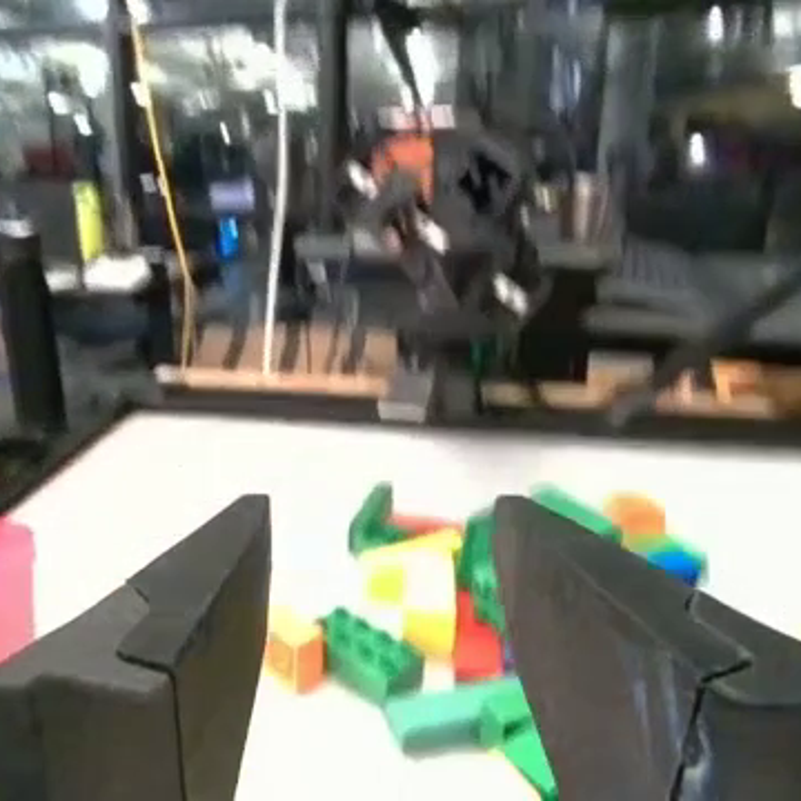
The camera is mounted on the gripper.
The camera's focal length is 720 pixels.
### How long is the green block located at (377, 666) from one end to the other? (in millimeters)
close to 55 millimeters

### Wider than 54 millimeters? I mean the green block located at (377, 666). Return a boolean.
false

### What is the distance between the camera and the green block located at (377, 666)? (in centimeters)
Estimated at 37.2 centimeters.

